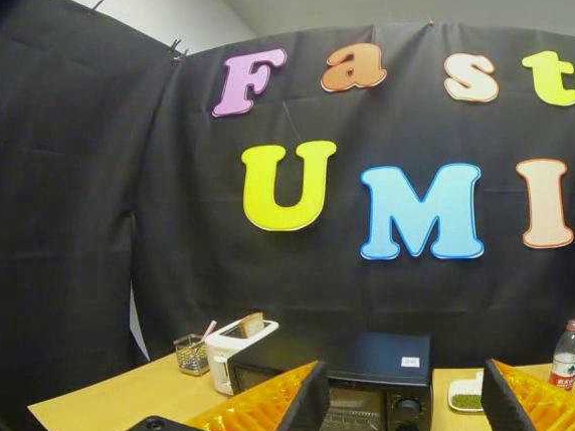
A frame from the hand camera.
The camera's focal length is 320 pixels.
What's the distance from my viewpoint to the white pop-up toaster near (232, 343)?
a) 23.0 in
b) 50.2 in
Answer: a
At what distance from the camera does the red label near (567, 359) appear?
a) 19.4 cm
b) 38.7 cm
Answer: b
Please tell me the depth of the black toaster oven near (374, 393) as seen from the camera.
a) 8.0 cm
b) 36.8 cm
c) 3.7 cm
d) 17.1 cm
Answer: b
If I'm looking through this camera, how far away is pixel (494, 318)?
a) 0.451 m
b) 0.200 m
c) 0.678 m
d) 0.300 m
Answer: c
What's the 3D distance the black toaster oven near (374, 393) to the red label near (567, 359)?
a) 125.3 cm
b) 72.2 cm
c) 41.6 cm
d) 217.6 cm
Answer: c
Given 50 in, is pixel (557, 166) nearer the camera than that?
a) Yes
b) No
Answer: a
